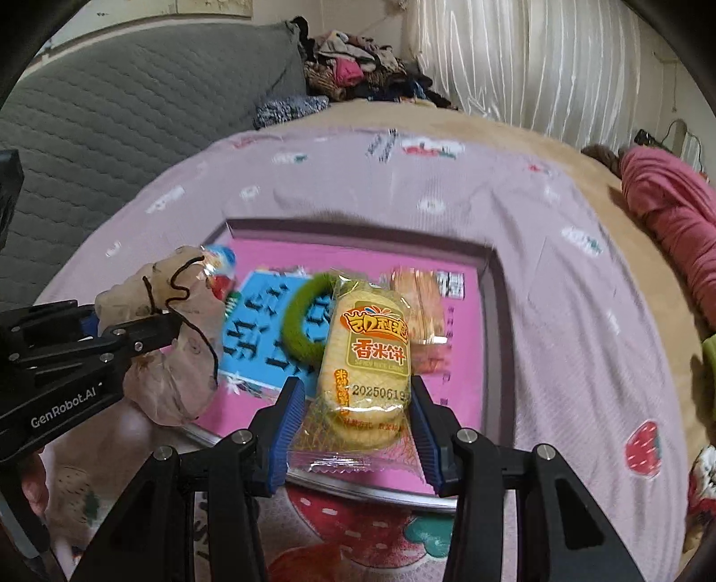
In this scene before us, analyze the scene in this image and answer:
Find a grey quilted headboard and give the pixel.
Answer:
[112, 111]

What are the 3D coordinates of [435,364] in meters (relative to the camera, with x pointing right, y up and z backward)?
(0.059, -0.038, -0.193)

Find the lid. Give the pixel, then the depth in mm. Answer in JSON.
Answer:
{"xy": [358, 233], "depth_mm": 273}

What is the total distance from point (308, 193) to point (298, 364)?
25.9 cm

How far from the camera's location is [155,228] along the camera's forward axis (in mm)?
350

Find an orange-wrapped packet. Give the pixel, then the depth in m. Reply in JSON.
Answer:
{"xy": [418, 295], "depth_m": 0.203}

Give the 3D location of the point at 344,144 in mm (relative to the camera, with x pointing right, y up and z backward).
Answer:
(-24, 362, -510)

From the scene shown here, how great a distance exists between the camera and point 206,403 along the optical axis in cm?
12.8

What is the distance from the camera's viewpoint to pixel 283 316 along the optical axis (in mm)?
213

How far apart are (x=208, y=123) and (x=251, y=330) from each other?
89.2 cm

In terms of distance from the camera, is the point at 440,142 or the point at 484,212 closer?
the point at 484,212

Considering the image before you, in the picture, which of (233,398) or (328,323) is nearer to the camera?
(233,398)

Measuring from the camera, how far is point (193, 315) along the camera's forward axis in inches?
5.17

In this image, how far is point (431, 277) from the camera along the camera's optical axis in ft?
0.715

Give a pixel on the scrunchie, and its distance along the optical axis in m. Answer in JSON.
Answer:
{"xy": [179, 380], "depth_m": 0.121}

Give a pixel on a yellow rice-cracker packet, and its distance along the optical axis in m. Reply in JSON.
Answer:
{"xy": [367, 358], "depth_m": 0.111}

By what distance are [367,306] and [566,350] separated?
19.6cm

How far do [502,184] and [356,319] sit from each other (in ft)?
1.369

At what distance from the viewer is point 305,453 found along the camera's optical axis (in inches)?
3.95

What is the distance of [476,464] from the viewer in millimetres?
60

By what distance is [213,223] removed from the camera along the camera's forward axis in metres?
0.338

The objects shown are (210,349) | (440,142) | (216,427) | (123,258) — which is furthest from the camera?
(440,142)
